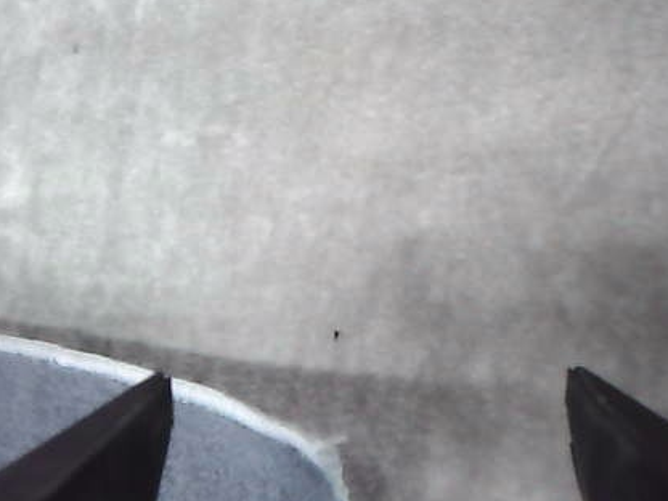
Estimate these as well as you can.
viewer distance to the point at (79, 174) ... 26.1 cm
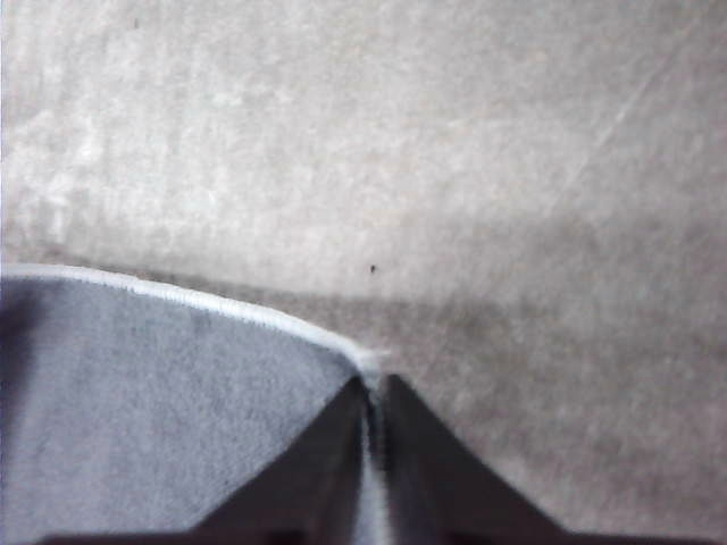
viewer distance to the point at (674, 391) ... 10.1 cm
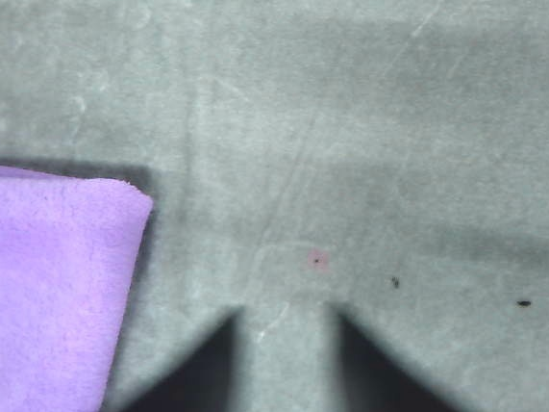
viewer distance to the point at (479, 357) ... 18.1 cm
